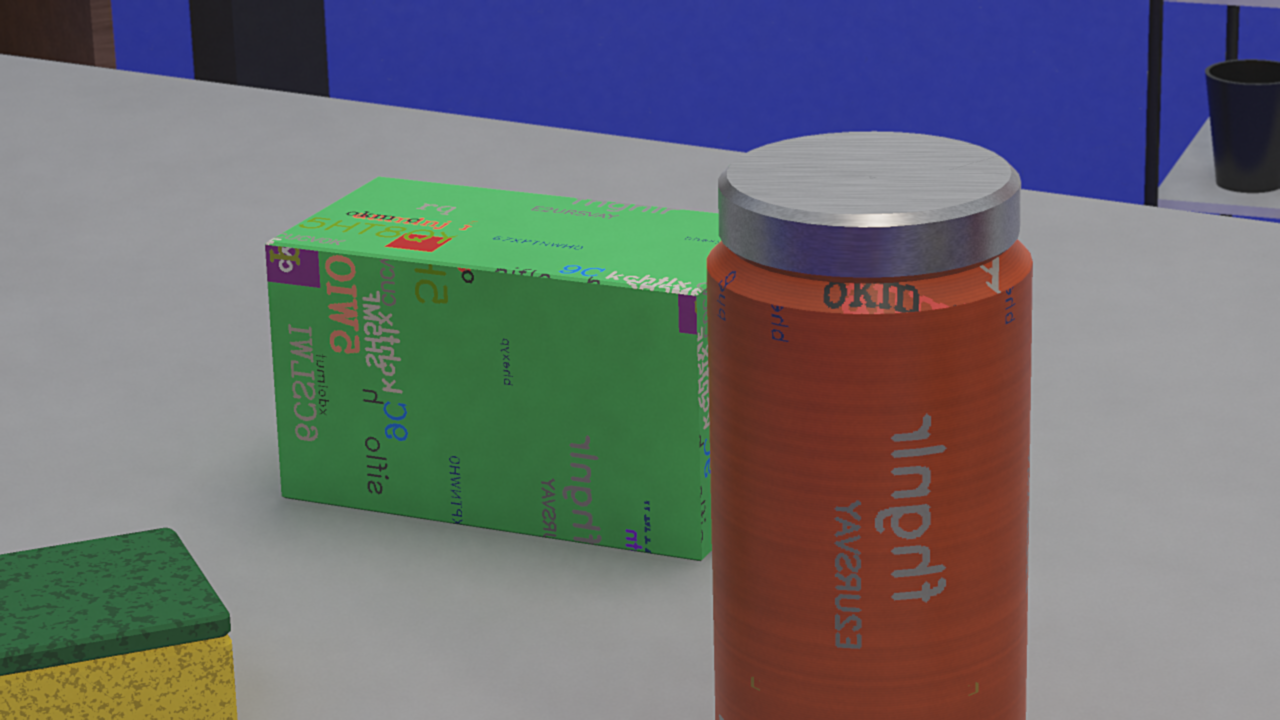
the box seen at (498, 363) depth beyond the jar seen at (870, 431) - 20.8 centimetres.
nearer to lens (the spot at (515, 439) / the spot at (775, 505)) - The spot at (775, 505).
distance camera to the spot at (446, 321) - 92.1 centimetres.
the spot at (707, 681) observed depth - 84.4 centimetres.
